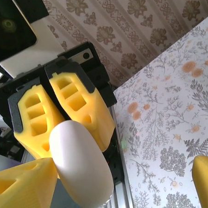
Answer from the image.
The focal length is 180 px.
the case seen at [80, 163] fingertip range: 1 inch
